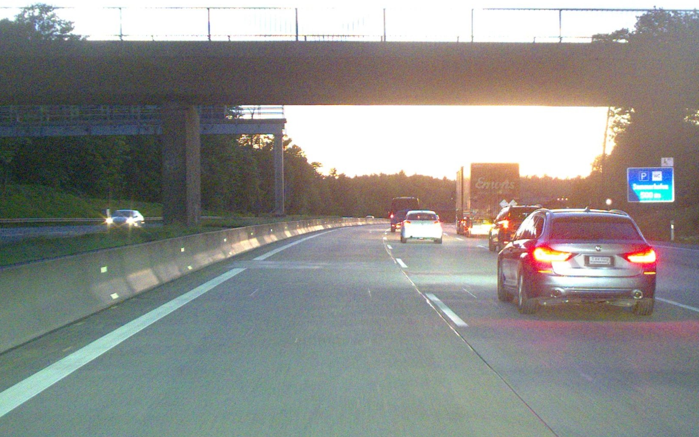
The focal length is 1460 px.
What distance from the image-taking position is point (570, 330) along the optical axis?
677 inches

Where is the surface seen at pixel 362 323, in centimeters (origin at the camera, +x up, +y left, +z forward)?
(-128, -17, 1807)

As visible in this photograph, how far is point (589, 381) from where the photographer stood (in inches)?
487

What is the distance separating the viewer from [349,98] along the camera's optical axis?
4834cm

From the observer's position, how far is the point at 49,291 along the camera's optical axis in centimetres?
1716

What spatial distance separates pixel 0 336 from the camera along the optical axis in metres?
14.2

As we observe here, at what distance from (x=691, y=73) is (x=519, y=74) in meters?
5.28

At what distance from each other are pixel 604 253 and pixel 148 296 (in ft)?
26.0

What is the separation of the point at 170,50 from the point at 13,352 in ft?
99.3

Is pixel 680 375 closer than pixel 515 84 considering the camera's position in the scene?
Yes

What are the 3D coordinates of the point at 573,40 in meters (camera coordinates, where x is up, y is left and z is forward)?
(5.26, -6.67, 43.56)

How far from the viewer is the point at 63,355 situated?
14.1 m

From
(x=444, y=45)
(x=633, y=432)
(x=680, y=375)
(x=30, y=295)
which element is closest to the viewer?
(x=633, y=432)

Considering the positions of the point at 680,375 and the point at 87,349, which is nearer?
the point at 680,375

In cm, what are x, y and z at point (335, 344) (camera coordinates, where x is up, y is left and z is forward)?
(-131, 15, 1535)

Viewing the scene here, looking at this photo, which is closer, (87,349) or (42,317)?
(87,349)

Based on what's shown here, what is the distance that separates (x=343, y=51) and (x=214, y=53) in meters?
3.94

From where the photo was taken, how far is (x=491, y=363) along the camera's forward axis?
13.5 m

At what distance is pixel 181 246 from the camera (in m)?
30.1

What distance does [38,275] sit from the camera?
16575mm

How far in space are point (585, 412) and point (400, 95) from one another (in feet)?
122

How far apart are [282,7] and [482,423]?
1372 inches

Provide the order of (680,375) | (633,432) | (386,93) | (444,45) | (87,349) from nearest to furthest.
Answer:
(633,432) → (680,375) → (87,349) → (444,45) → (386,93)
